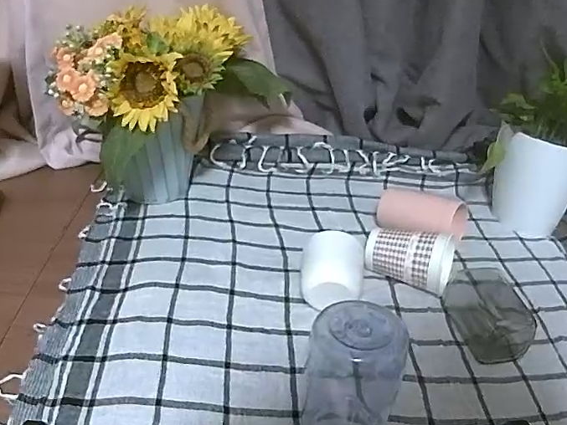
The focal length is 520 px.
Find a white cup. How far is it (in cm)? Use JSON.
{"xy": [333, 256], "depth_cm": 51.6}
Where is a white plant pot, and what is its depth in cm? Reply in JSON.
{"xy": [538, 176], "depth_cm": 63.1}
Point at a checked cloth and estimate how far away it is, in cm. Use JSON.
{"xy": [166, 373], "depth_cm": 45.3}
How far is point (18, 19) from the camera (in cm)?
65.7
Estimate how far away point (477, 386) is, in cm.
45.4
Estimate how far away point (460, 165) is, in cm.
81.6
